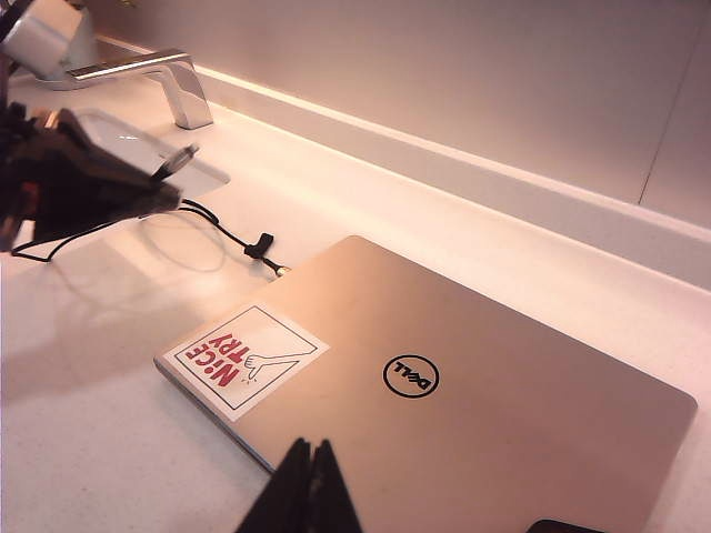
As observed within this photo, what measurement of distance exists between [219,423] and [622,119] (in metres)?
0.430

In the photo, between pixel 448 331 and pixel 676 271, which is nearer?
pixel 448 331

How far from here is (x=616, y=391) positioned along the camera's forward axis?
13.84 inches

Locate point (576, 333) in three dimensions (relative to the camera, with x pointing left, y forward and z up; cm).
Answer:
(-18.1, 42.8, -5.8)

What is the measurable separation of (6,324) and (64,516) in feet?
0.708

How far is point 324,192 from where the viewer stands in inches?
24.91

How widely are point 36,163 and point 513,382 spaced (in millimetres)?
328

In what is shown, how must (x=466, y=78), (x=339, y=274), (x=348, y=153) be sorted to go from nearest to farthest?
(x=339, y=274)
(x=466, y=78)
(x=348, y=153)

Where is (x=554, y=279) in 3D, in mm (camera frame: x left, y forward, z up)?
(-186, 487, -14)

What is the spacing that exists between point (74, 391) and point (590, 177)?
1.641 ft

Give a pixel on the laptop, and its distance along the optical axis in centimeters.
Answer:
(468, 389), 35.4 centimeters

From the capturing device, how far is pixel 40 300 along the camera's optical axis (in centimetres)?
47.0

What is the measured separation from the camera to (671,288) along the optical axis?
47.4 cm

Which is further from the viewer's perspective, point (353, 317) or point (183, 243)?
point (183, 243)

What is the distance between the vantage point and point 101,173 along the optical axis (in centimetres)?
30.8

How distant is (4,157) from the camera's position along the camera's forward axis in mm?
270

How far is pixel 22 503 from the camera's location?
1.024ft

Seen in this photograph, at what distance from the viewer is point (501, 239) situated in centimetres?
54.3
